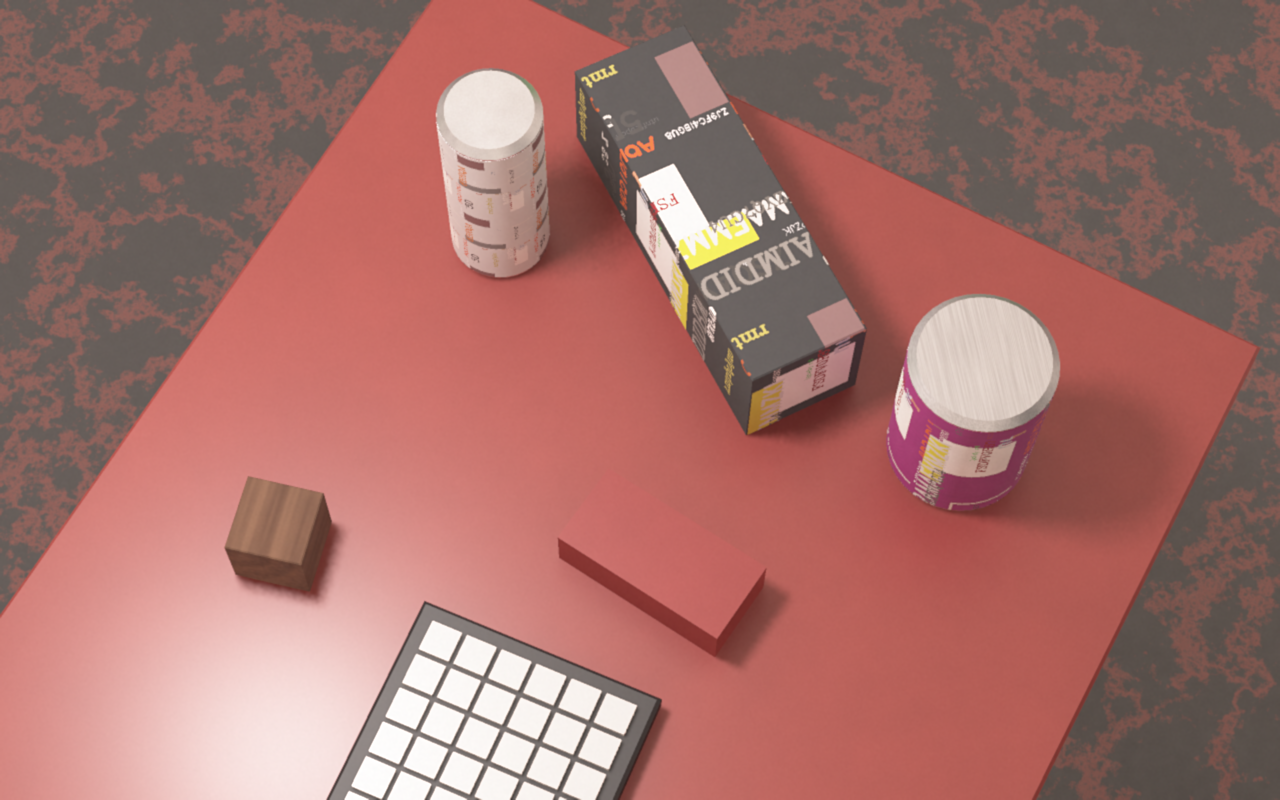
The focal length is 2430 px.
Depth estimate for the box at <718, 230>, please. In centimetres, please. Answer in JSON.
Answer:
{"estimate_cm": 125}
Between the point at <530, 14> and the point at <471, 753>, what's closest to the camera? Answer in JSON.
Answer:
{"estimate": "point at <471, 753>"}
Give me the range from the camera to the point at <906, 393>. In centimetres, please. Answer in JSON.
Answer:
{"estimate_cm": 119}
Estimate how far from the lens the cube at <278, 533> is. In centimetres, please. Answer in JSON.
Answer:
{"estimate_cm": 121}
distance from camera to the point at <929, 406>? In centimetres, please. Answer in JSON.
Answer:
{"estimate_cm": 117}
